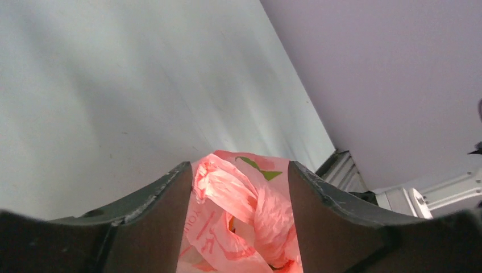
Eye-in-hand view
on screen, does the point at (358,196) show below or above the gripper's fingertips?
below
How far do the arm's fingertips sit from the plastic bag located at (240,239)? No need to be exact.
about 84 millimetres
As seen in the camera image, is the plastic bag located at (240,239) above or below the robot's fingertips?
below
